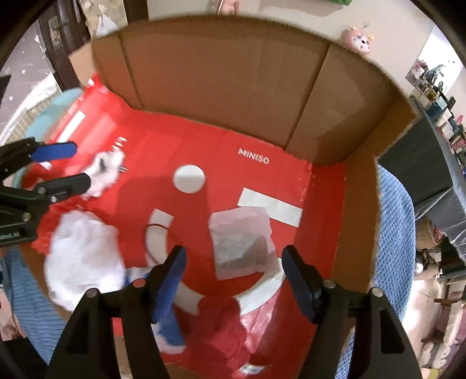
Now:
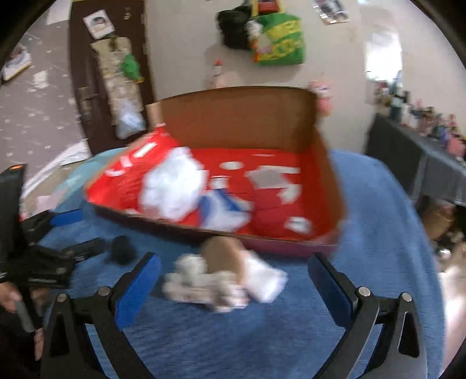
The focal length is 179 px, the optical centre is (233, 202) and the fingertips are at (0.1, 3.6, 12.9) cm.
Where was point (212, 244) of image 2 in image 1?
out of view
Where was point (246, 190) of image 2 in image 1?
[200, 261]
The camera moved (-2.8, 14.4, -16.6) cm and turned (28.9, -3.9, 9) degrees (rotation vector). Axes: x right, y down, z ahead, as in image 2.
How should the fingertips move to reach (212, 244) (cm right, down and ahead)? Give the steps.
Match in image 1: out of view, so can't triangulate
Depth by eye ≈ 15.8 cm
Right of the camera = (x − centre x) × depth / focal length = (212 − 233) × 15.8 / 179 = -1.9 cm
Down from the camera = (y − centre y) × depth / focal length = (244 − 202) × 15.8 / 179 = 3.7 cm
Offset = (right, down, depth) − fingertips = (-1.9, 3.7, 15.8) − (0.1, 3.6, 12.9) = (-2.0, 0.1, 2.9) cm
If I closed now, would that point be between the fingertips? no
